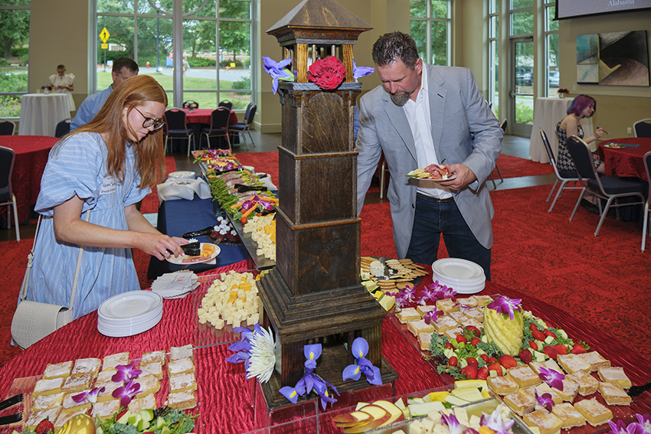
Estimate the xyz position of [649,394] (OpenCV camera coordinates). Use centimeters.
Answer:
(72, 40, 108)

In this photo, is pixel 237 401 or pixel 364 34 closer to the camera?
pixel 237 401

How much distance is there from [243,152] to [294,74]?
9.25 meters

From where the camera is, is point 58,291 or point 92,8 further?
point 92,8

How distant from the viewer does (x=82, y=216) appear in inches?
65.8

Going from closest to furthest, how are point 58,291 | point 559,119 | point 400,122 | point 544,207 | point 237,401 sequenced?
1. point 237,401
2. point 58,291
3. point 400,122
4. point 544,207
5. point 559,119

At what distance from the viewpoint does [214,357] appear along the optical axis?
1.25 metres

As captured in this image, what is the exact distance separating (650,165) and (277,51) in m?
10.1

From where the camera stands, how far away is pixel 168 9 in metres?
12.8

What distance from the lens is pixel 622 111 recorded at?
8.62m

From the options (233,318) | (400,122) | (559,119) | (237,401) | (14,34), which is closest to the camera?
(237,401)

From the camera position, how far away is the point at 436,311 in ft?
4.62

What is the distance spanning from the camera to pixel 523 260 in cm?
416

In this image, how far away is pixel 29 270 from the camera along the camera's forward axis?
177 centimetres

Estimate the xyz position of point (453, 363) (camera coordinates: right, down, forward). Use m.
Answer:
(0.31, 0.36, 1.19)

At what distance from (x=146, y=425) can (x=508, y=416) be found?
0.68m

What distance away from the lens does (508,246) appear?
4.51 metres

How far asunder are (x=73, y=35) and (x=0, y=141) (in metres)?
7.95

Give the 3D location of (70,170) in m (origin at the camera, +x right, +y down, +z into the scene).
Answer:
(-0.81, -0.15, 1.52)

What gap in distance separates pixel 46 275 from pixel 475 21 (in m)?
14.2

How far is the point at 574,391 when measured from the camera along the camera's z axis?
1.07 metres

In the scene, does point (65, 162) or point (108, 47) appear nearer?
point (65, 162)

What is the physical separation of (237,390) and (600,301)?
3.08 meters
